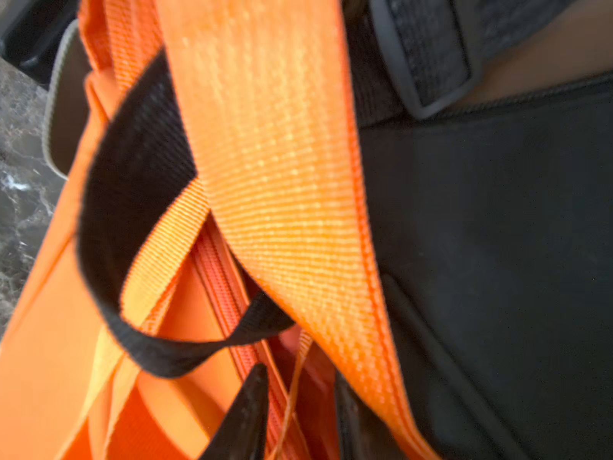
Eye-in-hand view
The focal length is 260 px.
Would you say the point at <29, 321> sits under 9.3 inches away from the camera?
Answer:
Yes.
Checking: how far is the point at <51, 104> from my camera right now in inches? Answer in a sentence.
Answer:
It's roughly 6.3 inches from the lens.
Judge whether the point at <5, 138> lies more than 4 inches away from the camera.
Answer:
Yes.
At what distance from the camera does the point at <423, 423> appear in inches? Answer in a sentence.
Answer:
It's 2.6 inches away.
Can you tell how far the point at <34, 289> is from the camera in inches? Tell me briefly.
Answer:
About 4.3 inches from the camera.
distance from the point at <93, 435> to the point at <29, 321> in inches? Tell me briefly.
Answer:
Approximately 3.3 inches.
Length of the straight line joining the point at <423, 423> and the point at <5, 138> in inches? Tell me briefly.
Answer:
approx 13.5 inches
